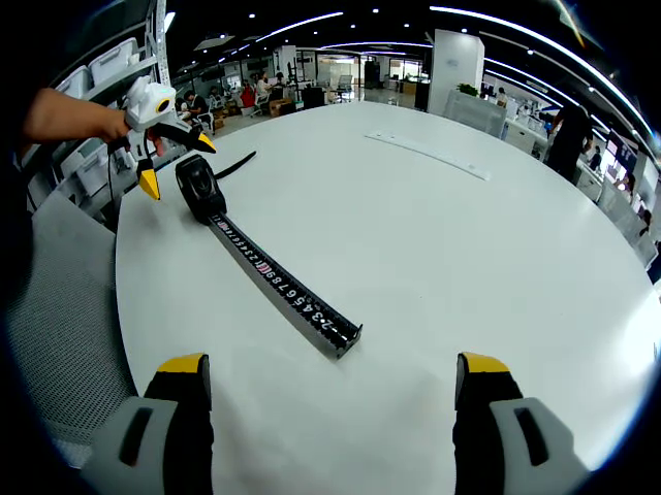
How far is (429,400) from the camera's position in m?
0.118

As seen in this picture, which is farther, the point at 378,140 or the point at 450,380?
the point at 378,140

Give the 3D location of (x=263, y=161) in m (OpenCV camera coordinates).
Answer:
(-0.138, -0.184, 0.385)

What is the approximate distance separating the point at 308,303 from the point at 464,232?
203 millimetres

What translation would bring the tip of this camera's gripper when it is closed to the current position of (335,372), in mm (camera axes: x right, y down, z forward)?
(-3, 21, 13)

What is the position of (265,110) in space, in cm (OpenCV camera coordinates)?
(-148.9, -315.1, 383.3)

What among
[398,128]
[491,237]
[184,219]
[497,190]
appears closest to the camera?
[491,237]

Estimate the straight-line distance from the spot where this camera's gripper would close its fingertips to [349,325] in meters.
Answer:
0.027

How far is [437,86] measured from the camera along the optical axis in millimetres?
3575

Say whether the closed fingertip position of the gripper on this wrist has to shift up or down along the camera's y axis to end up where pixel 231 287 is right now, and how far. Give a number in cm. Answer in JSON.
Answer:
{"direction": "up", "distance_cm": 3.1}

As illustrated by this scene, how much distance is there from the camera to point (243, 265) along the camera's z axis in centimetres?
20.3

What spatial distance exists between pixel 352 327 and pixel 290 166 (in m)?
0.307

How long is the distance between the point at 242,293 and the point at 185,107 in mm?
4617

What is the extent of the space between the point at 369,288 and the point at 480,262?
0.434 feet

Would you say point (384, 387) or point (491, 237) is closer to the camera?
point (384, 387)

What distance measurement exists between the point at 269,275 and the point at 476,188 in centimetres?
35.7

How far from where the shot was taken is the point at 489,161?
0.417 metres

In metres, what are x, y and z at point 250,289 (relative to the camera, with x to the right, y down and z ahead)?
(-0.077, 0.031, 0.188)

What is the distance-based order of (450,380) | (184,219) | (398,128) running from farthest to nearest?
(398,128)
(184,219)
(450,380)

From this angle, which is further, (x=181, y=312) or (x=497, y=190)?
(x=497, y=190)

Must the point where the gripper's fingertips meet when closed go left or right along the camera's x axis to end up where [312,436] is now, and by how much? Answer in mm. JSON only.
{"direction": "left", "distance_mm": 18}

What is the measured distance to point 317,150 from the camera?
1.340ft

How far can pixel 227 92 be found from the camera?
4.047 meters

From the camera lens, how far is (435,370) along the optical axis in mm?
133

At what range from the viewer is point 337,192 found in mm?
291

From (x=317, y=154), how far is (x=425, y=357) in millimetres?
384

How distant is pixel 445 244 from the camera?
219 millimetres
